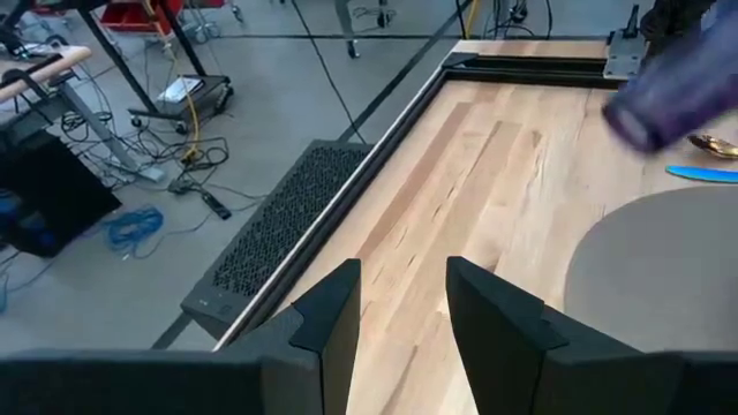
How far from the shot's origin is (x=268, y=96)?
110.92 inches

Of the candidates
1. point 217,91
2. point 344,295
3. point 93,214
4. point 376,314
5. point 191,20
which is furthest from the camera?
point 191,20

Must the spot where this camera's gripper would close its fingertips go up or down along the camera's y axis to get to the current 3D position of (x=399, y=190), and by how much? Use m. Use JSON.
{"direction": "up", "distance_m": 0.050}

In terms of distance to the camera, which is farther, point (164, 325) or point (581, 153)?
point (164, 325)

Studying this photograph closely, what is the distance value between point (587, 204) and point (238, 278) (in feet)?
2.255

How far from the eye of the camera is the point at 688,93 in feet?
0.892

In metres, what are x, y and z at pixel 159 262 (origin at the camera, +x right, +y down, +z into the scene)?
(-1.041, 0.251, 1.816)

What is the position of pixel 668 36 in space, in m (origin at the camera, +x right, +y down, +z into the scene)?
(0.424, -0.250, 0.528)

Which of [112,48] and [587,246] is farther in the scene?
[112,48]

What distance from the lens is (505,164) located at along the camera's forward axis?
0.570 m

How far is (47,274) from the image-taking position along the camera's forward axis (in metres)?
1.949

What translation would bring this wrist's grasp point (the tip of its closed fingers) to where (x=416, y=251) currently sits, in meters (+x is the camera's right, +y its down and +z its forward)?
(0.049, 0.035, 0.383)

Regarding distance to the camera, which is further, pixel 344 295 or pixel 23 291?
pixel 23 291

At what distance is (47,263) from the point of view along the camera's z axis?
6.615ft

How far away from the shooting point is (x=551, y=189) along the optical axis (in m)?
0.516

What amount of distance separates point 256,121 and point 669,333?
101.85 inches

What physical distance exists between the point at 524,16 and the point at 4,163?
10.834ft

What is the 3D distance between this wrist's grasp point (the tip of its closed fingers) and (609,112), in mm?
296

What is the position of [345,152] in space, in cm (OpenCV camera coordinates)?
(-7.7, -16.6, 106.4)

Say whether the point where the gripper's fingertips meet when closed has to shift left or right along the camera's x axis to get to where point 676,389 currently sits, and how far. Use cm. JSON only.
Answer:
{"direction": "right", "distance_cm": 1.9}

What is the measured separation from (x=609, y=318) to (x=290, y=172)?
85.6cm

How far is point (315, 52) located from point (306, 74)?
15.02 inches

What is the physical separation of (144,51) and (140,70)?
1.425 feet

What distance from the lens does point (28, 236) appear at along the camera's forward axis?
1.945 metres

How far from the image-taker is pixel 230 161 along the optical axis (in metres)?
2.302

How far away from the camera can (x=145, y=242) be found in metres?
1.947

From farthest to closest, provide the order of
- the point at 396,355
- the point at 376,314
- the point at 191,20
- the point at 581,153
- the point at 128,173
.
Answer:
1. the point at 191,20
2. the point at 128,173
3. the point at 581,153
4. the point at 376,314
5. the point at 396,355
